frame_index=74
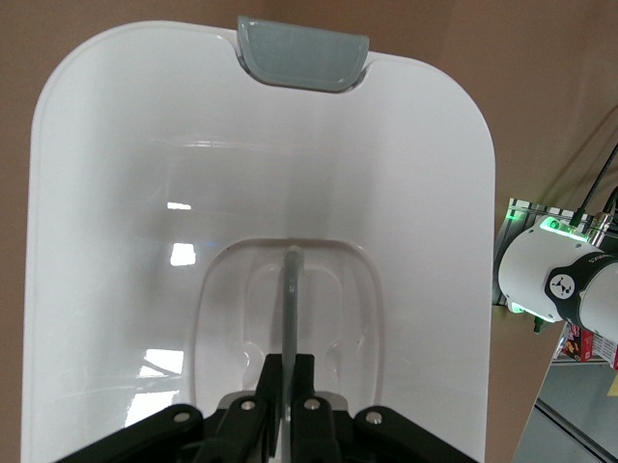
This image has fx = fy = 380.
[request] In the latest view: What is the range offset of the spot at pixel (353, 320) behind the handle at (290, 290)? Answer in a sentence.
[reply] The spot at pixel (353, 320) is farther by 28 mm.
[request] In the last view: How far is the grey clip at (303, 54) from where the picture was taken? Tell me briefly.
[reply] Roughly 165 mm.
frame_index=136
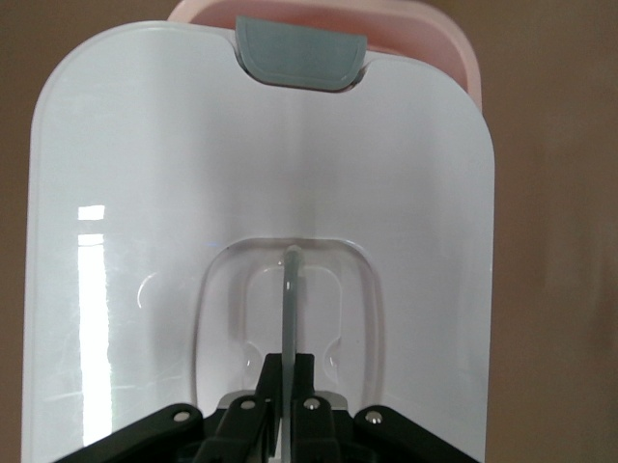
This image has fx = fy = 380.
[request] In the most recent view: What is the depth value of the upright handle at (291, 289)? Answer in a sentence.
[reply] I'd say 175 mm.
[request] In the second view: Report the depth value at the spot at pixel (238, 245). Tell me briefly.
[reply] Roughly 187 mm.
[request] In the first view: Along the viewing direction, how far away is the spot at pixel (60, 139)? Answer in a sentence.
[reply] The camera is 148 mm from the spot at pixel (60, 139).
